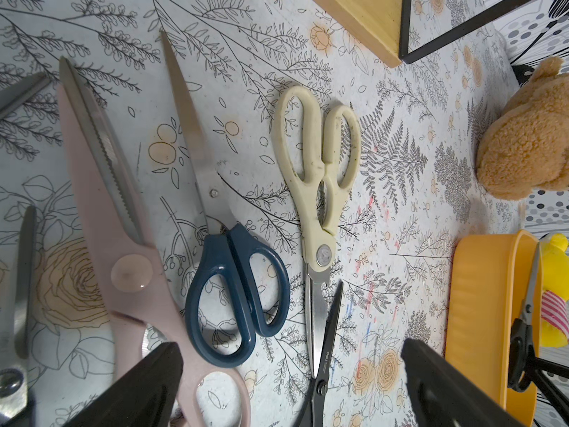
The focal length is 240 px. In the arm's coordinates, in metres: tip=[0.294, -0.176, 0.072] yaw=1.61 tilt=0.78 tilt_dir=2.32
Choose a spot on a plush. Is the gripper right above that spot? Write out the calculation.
Plush: pixel (540, 148)
Where the gripper would land: (234, 311)
Gap right in the image ≈ 0.381 m
Gap up in the image ≈ 0.128 m
Image right, in the arm's axes = (cos(yaw), sin(yaw)) = (cos(1.61), sin(1.61)) = (-0.039, 0.999)
Image up, in the arm's axes = (-sin(yaw), cos(yaw)) = (-0.999, -0.039)
Move = gap right × image right + gap up × image up = 0.381 × (-0.039, 0.999) + 0.128 × (-0.999, -0.039) = (-0.143, 0.376) m
Target = tip + move = (0.294, -0.176) + (-0.143, 0.376) = (0.151, 0.200) m
Length of the move = √((-0.143)² + 0.376²) = 0.402 m
Lined up (within 0.02 m)? 0.402 ≥ 0.02, so no
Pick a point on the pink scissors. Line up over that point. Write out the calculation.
Pink scissors: pixel (117, 233)
Where the gripper would land: (234, 311)
Gap right in the image ≈ -0.053 m
Gap up in the image ≈ 0.043 m
Image right, in the arm's axes = (cos(yaw), sin(yaw)) = (cos(1.61), sin(1.61)) = (-0.039, 0.999)
Image up, in the arm's axes = (-sin(yaw), cos(yaw)) = (-0.999, -0.039)
Move = gap right × image right + gap up × image up = -0.053 × (-0.039, 0.999) + 0.043 × (-0.999, -0.039) = (-0.041, -0.055) m
Target = tip + move = (0.294, -0.176) + (-0.041, -0.055) = (0.253, -0.231) m
Length of the move = √((-0.041)² + (-0.055)²) = 0.069 m
Lined up before moving (within 0.02 m)? 0.069 ≥ 0.02, so no
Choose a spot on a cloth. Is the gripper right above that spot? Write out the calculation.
Cloth: pixel (253, 48)
Where the gripper would land: (234, 311)
Gap right in the image ≈ 0.018 m
Gap up in the image ≈ 0.150 m
Image right, in the arm's axes = (cos(yaw), sin(yaw)) = (cos(1.61), sin(1.61)) = (-0.039, 0.999)
Image up, in the arm's axes = (-sin(yaw), cos(yaw)) = (-0.999, -0.039)
Move = gap right × image right + gap up × image up = 0.018 × (-0.039, 0.999) + 0.150 × (-0.999, -0.039) = (-0.151, 0.012) m
Target = tip + move = (0.294, -0.176) + (-0.151, 0.012) = (0.143, -0.164) m
Length of the move = √((-0.151)² + 0.012²) = 0.151 m
Lined up (within 0.02 m)? 0.151 ≥ 0.02, so no
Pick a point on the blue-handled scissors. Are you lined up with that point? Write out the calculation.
Blue-handled scissors: pixel (229, 249)
Where the gripper would land: (234, 311)
Gap right in the image ≈ -0.003 m
Gap up in the image ≈ 0.033 m
Image right, in the arm's axes = (cos(yaw), sin(yaw)) = (cos(1.61), sin(1.61)) = (-0.039, 0.999)
Image up, in the arm's axes = (-sin(yaw), cos(yaw)) = (-0.999, -0.039)
Move = gap right × image right + gap up × image up = -0.003 × (-0.039, 0.999) + 0.033 × (-0.999, -0.039) = (-0.033, -0.004) m
Target = tip + move = (0.294, -0.176) + (-0.033, -0.004) = (0.261, -0.180) m
Length of the move = √((-0.033)² + (-0.004)²) = 0.033 m
Lined up (within 0.02 m)? 0.033 ≥ 0.02, so no
